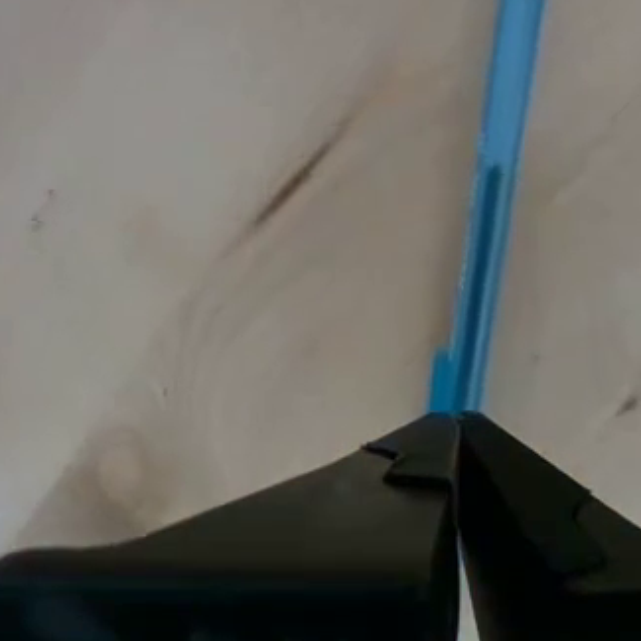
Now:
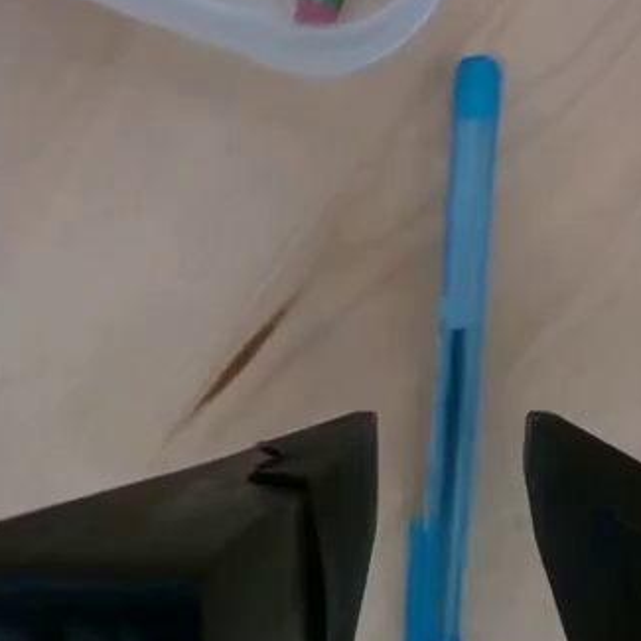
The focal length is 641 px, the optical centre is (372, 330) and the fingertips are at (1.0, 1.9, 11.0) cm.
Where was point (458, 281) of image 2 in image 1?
[497, 122]
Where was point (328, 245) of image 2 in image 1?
[379, 74]
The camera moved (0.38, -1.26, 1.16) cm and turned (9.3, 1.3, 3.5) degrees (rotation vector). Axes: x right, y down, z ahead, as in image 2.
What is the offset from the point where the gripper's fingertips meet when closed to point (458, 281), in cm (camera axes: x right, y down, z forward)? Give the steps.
Same point in image 1: (497, 122)
Lens distortion: small
Corrected for the turn = (497, 122) rotated by (-9.3, -1.3, -3.5) degrees = (468, 226)
Disparity in y = 226 − 281 = -55 px
Pixels from centre = 226 − 330 = -104 px
Depth = (focal length × move down − pixels from centre × move ahead) ÷ disparity = (641 × (-1.26) − (-104) × 1.16) ÷ (-55) = (-807.66 − (-120.64)) ÷ (-55) = -687.02 ÷ (-55) = 12.5 cm
Right of the camera = (x − centre x) × depth ÷ focal length = (458 − 372) × 12.5 ÷ 641 = 1.7 cm
Down from the camera = (y − centre y) × depth ÷ focal length = (281 − 330) × 12.5 ÷ 641 = -1.0 cm
Offset = (right, down, depth) − fingertips = (1.7, -1.0, 12.5) − (1.0, 1.9, 11.0) = (0.7, -2.9, 1.5) cm
Between the fingers? no
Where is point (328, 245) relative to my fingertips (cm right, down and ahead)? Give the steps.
Same point in image 1: (379, 74)
Lens distortion: small
Corrected for the turn = (379, 74) rotated by (-9.3, -1.3, -3.5) degrees = (353, 189)
Disparity in y = 189 − 245 = -56 px
Pixels from centre = 189 − 330 = -141 px
Depth = (focal length × move down − pixels from centre × move ahead) ÷ disparity = (641 × (-1.26) − (-141) × 1.16) ÷ (-56) = (-807.66 − (-163.56)) ÷ (-56) = -644.1 ÷ (-56) = 11.5 cm
Right of the camera = (x − centre x) × depth ÷ focal length = (328 − 372) × 11.5 ÷ 641 = -0.8 cm
Down from the camera = (y − centre y) × depth ÷ focal length = (245 − 330) × 11.5 ÷ 641 = -1.5 cm
Offset = (right, down, depth) − fingertips = (-0.8, -1.5, 11.5) − (1.0, 1.9, 11.0) = (-1.8, -3.4, 0.5) cm
Between the fingers? no
